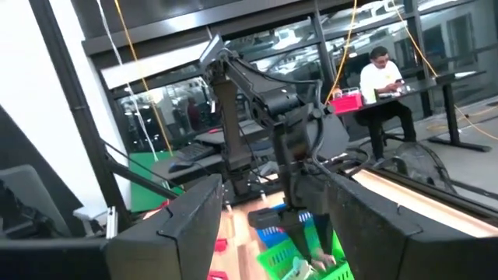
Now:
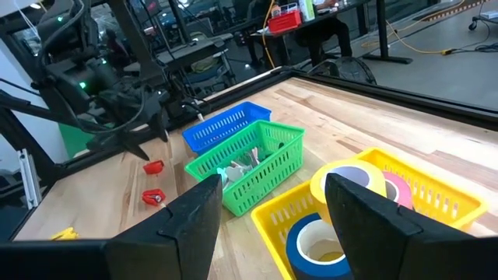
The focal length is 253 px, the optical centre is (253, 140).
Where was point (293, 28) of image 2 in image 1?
[354, 110]
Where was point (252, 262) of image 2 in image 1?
out of view
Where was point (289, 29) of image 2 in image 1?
[349, 110]
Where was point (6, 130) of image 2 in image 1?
[106, 188]
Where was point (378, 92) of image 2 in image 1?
[456, 202]
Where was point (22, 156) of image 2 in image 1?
[111, 213]
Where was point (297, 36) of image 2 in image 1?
[356, 115]
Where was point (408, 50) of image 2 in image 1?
[484, 137]
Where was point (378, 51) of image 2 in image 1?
[447, 136]
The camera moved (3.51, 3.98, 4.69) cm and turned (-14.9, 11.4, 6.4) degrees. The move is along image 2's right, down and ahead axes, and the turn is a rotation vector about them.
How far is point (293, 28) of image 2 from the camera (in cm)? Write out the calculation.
Same point in image 1: (354, 110)
Lens distortion: small
With the camera's turn undone = (354, 110) rotated by (14.9, -11.4, -6.4) degrees = (296, 35)
Parallax in y = 35 - 28 = 7 px, too small to triangulate
Estimated depth ≈ 229.3 cm
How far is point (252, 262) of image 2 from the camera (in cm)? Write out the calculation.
Same point in image 1: out of view, so can't triangulate
Estimated depth ≈ 26.4 cm
